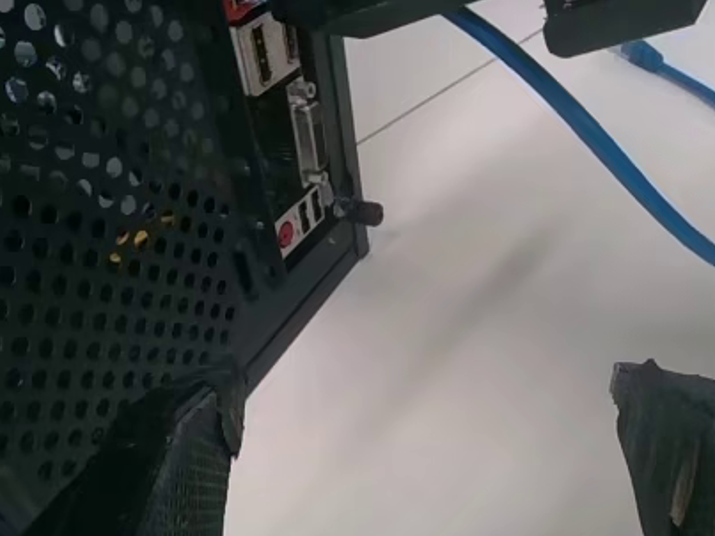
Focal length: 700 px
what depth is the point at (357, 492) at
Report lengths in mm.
Approx. 203 millimetres.

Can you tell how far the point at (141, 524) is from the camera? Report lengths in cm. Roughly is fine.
Approx. 6 centimetres.

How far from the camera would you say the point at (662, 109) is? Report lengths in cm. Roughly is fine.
Approx. 36 centimetres.

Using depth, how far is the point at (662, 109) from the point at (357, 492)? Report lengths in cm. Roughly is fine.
Approx. 27 centimetres.

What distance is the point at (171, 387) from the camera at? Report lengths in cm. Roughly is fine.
Approx. 9 centimetres.

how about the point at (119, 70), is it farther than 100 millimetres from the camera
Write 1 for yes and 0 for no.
1

